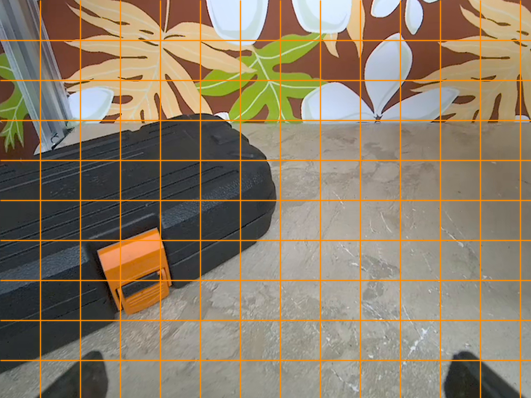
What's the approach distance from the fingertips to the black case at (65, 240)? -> 103 mm more.
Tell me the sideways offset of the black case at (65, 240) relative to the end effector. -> Approximately 124 mm left.
